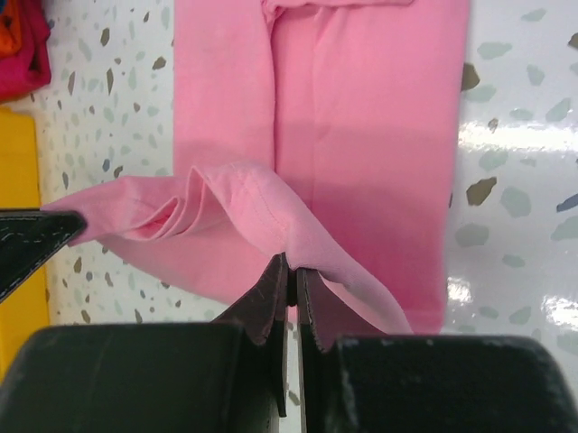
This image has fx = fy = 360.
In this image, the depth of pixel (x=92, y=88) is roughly 39.3 centimeters.
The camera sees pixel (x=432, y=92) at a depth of 22.1 centimeters.
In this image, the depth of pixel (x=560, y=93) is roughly 19.0 centimeters.
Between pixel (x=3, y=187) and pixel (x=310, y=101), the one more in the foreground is pixel (x=310, y=101).
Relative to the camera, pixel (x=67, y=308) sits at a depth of 47.4 centimeters.
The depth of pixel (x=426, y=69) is 22.1 centimeters.
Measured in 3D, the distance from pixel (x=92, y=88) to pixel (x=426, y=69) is 35.8 centimeters.
